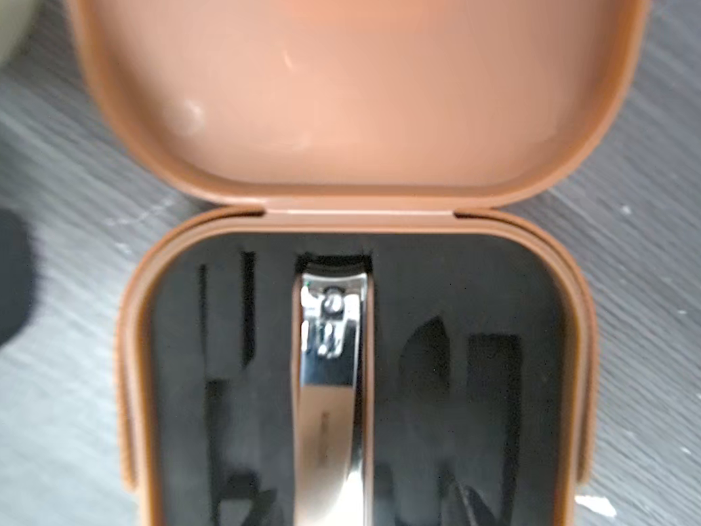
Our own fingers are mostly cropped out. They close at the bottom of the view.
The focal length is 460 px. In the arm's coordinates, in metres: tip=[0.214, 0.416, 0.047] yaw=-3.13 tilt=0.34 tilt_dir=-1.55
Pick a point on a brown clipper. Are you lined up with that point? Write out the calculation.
Brown clipper: at (331, 403)
Where the gripper would land: (388, 467)
Offset right in the image ≈ -0.013 m
Offset up in the image ≈ 0.017 m
Image right, in the arm's axes = (cos(yaw), sin(yaw)) = (cos(-3.13), sin(-3.13)) = (-1.000, -0.012)
Image up, in the arm's axes = (-sin(yaw), cos(yaw)) = (0.012, -1.000)
Move = offset right × image right + offset up × image up = -0.013 × (-1.000, -0.012) + 0.017 × (0.012, -1.000) = (0.013, -0.017) m
Goal = tip + move = (0.214, 0.416) + (0.013, -0.017) = (0.227, 0.399) m
Length of the move = √(0.013² + (-0.017)²) = 0.021 m
Lined up (within 0.02 m)? 0.021 ≥ 0.02, so no
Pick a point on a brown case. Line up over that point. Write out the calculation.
Brown case: at (137, 403)
Where the gripper would land: (388, 467)
Offset right in the image ≈ -0.056 m
Offset up in the image ≈ 0.017 m
Image right, in the arm's axes = (cos(yaw), sin(yaw)) = (cos(-3.13), sin(-3.13)) = (-1.000, -0.012)
Image up, in the arm's axes = (-sin(yaw), cos(yaw)) = (0.012, -1.000)
Move = offset right × image right + offset up × image up = -0.056 × (-1.000, -0.012) + 0.017 × (0.012, -1.000) = (0.056, -0.016) m
Goal = tip + move = (0.214, 0.416) + (0.056, -0.016) = (0.270, 0.400) m
Length of the move = √(0.056² + (-0.016)²) = 0.058 m
Lined up already (within 0.02 m)? 0.058 ≥ 0.02, so no
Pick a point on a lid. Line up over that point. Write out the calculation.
Lid: at (348, 51)
Where the gripper would land: (388, 467)
Offset right in the image ≈ -0.009 m
Offset up in the image ≈ 0.085 m
Image right, in the arm's axes = (cos(yaw), sin(yaw)) = (cos(-3.13), sin(-3.13)) = (-1.000, -0.012)
Image up, in the arm's axes = (-sin(yaw), cos(yaw)) = (0.012, -1.000)
Move = offset right × image right + offset up × image up = -0.009 × (-1.000, -0.012) + 0.085 × (0.012, -1.000) = (0.010, -0.085) m
Goal = tip + move = (0.214, 0.416) + (0.010, -0.085) = (0.224, 0.331) m
Length of the move = √(0.010² + (-0.085)²) = 0.086 m
Lined up already (within 0.02 m)? 0.086 ≥ 0.02, so no
